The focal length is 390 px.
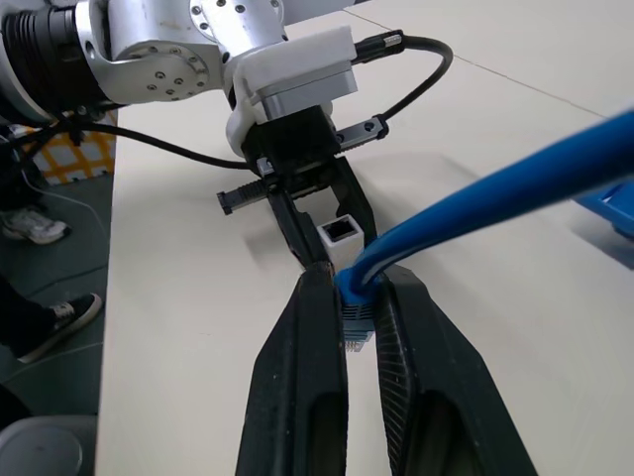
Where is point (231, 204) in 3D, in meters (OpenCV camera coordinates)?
(-0.047, -0.021, 0.222)

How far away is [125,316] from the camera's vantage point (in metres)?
0.237

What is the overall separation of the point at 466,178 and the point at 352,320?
22.0 cm

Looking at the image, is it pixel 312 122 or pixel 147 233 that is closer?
pixel 312 122

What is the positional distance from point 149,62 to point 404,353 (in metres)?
0.225

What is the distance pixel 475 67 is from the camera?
0.387 meters

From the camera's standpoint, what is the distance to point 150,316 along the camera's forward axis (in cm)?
23.4

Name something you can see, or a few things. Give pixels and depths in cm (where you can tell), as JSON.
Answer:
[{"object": "white coupler", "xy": [339, 233], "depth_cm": 20.7}, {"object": "blue cable", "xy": [515, 188]}]

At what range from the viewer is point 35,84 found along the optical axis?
226 millimetres

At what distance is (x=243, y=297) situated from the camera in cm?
23.5

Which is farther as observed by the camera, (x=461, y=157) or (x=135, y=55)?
(x=461, y=157)

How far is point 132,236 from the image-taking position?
0.948ft

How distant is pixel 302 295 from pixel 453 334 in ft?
0.094

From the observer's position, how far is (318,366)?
0.203 feet

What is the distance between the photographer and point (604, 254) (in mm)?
216

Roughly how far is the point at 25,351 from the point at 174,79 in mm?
1115

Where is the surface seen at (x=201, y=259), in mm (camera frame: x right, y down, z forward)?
(-75, 12, 262)
